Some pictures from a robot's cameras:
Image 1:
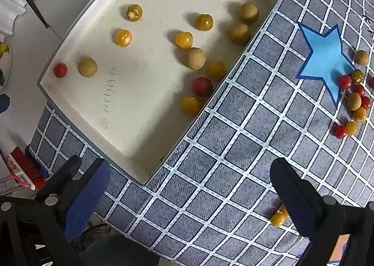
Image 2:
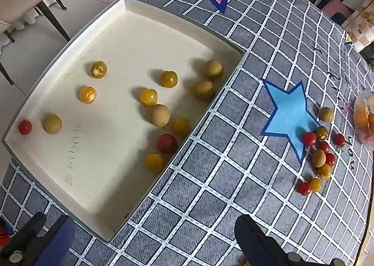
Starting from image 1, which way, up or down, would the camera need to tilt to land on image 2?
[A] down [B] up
B
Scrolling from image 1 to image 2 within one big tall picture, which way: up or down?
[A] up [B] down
A
